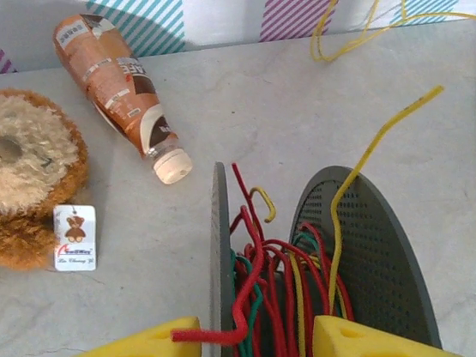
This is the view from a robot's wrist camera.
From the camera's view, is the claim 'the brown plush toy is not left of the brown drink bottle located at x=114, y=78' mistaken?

yes

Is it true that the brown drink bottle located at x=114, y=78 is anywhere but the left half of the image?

no

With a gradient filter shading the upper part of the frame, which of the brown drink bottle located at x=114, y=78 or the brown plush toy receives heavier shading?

the brown drink bottle

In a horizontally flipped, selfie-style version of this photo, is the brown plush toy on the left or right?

right

